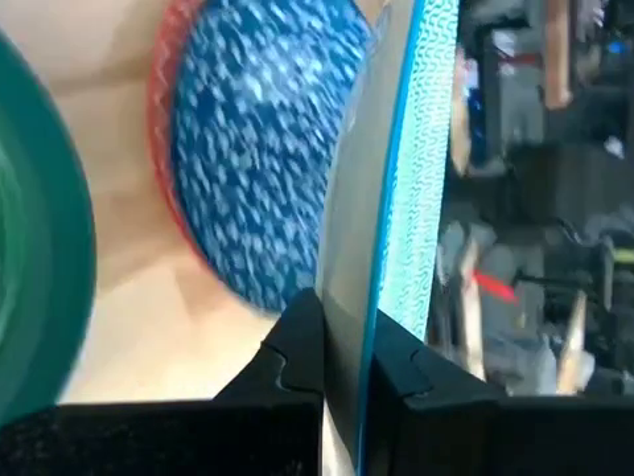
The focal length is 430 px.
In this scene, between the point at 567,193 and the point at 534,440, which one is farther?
the point at 567,193

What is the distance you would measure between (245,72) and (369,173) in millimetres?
162

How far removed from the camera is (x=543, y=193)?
383 millimetres

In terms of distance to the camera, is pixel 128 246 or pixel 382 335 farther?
pixel 128 246

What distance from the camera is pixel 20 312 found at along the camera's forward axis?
146mm

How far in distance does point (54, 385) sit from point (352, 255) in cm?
13.1

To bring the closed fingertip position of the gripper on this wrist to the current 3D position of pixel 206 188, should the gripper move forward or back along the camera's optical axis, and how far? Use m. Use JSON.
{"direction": "forward", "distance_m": 0.095}

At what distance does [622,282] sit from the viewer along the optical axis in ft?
11.105

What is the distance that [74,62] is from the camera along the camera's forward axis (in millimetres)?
174

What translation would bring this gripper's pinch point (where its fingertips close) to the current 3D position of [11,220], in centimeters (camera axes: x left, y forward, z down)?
(11.2, 3.3, -2.4)

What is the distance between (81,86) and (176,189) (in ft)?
0.190

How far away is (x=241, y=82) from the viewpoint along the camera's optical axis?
215 mm

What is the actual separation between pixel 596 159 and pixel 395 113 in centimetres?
37.8

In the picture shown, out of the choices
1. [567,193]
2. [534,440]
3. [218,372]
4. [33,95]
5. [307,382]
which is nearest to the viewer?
[534,440]

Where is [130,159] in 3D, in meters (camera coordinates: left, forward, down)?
(0.088, 0.198, -0.037)

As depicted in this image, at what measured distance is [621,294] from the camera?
3385 millimetres

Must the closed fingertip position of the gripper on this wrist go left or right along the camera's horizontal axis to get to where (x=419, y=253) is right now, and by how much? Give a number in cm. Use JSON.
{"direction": "right", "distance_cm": 2.7}

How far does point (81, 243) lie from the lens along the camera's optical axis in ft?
0.502

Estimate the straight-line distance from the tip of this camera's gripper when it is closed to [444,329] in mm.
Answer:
432

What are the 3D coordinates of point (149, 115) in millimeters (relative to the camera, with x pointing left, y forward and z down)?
(79, 200, -58)

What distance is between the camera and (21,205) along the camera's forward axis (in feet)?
0.472

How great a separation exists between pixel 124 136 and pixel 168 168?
2.5cm

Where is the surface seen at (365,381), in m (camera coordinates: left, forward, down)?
(-0.008, 0.071, 0.023)

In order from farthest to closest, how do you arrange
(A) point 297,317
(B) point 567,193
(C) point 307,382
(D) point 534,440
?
(B) point 567,193 → (A) point 297,317 → (C) point 307,382 → (D) point 534,440

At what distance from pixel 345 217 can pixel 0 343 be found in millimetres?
134

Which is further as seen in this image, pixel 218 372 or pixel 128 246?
pixel 218 372

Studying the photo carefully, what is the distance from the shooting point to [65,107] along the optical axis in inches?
6.78
